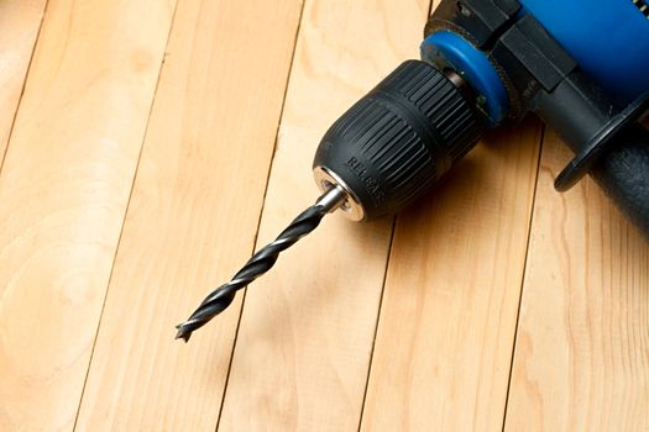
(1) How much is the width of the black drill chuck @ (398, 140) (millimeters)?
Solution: It measures about 40 mm.
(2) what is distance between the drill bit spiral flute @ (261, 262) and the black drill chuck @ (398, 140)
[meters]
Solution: Roughly 0.066 m in a straight line.
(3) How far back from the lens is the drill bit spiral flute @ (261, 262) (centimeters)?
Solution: Its depth is about 52.1 cm.
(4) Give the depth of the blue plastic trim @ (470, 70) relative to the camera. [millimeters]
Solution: I'd say 525 mm.
